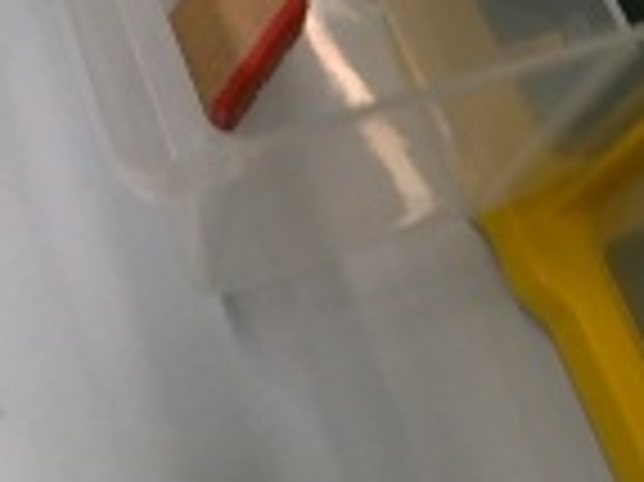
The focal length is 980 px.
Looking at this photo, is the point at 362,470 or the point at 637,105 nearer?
the point at 637,105

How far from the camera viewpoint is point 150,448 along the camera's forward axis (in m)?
0.218

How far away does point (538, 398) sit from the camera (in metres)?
0.240

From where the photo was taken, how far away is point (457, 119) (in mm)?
155

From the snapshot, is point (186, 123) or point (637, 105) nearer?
point (186, 123)

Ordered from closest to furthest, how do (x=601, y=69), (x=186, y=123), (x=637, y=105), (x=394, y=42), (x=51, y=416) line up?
1. (x=186, y=123)
2. (x=601, y=69)
3. (x=637, y=105)
4. (x=51, y=416)
5. (x=394, y=42)

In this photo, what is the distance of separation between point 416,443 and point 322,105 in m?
0.087

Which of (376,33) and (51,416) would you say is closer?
(51,416)

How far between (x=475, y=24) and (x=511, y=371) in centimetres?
8.5

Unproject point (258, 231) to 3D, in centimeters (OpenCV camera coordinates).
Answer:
(-1.2, -0.2, 17.9)

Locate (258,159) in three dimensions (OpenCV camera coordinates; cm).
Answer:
(-0.9, -1.2, 13.9)

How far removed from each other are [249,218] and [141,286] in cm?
7.0

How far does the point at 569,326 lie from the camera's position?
8.88 inches

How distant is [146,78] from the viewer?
0.444ft

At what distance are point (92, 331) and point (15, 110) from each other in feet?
0.200

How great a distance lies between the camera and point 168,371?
22.4 cm

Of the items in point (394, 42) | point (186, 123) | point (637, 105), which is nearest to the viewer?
point (186, 123)

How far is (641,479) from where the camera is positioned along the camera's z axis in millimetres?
218

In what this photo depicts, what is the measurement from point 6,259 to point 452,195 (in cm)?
10.4

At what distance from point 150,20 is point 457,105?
0.047 metres

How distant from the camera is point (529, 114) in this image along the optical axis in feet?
0.547

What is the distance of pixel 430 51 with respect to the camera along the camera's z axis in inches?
9.13

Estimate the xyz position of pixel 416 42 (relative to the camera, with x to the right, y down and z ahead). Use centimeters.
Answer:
(2.2, -4.7, 23.8)
